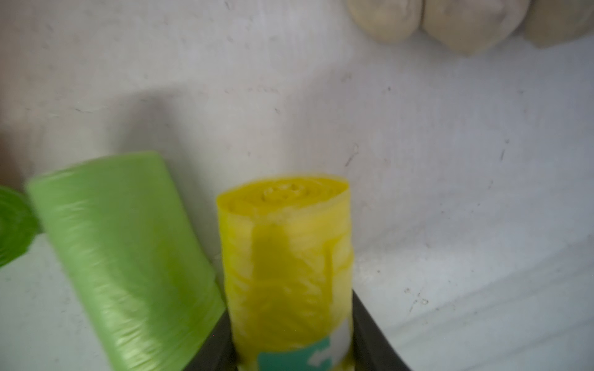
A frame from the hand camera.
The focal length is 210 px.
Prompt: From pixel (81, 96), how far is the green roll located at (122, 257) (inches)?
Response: About 3.7 in

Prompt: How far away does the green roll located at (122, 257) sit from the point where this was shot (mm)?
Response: About 88 mm

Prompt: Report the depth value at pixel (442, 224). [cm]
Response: About 11.3 cm

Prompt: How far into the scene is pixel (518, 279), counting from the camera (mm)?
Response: About 114 mm

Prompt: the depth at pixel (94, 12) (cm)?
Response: About 11.0 cm

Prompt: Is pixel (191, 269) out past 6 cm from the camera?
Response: Yes

